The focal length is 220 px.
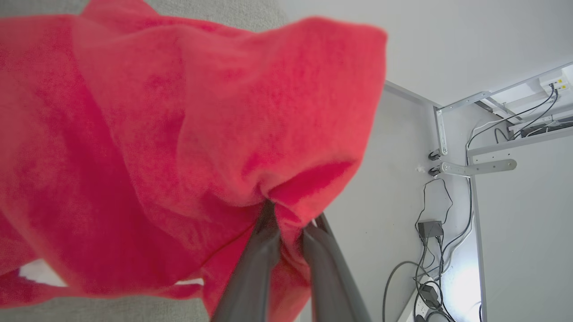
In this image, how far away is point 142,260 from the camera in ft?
0.433

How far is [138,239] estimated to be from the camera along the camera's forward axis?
132mm
